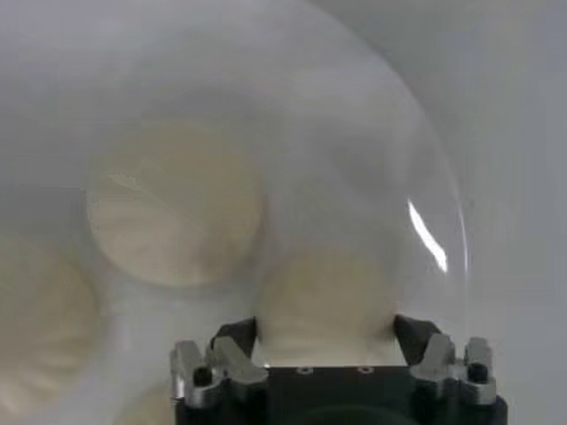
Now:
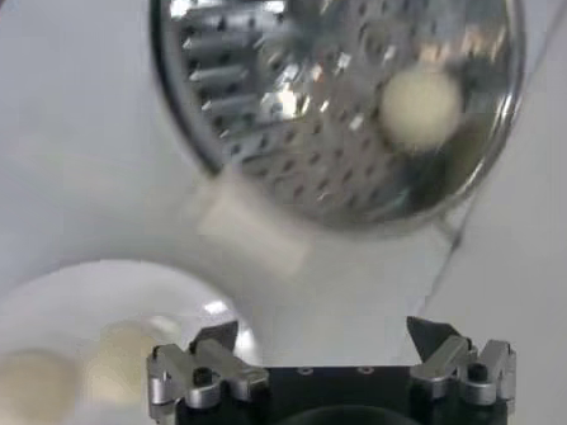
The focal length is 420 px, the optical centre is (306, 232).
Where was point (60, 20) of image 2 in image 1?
out of view
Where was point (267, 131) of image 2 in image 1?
out of view
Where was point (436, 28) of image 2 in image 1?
out of view
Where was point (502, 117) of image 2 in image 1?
out of view
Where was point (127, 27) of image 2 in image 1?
out of view
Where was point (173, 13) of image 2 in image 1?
out of view
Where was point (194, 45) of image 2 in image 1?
out of view
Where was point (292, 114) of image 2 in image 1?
out of view
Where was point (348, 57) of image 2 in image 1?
out of view
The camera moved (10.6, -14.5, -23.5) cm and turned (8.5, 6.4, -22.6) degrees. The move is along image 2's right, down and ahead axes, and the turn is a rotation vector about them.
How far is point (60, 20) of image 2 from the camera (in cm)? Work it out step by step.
Same point in image 1: out of view, so can't triangulate
Depth ≈ 39.8 cm
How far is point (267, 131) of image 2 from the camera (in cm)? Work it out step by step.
Same point in image 1: out of view, so can't triangulate
Depth ≈ 33.8 cm
